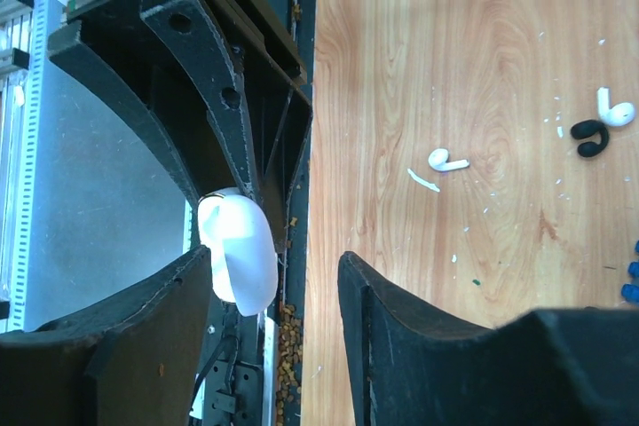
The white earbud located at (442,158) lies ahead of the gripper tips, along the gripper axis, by 15.8 centimeters.
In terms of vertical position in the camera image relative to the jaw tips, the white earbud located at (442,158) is further up.
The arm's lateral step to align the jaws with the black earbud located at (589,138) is 22.9 centimeters to the right.
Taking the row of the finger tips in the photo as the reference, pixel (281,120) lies above it.
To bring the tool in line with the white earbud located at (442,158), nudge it right.
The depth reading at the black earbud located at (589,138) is 28.0 centimeters.
